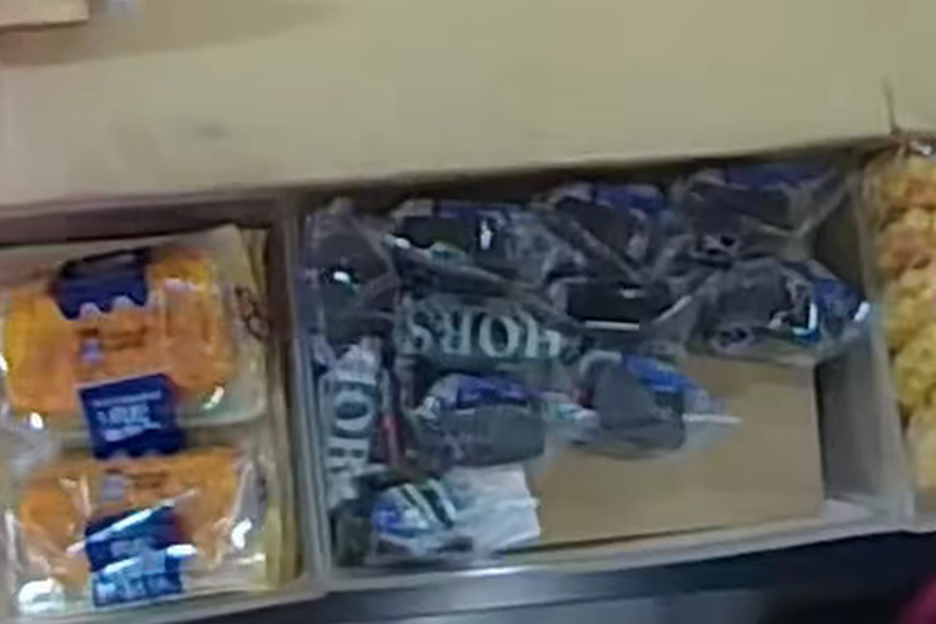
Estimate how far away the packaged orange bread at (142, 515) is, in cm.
69.3
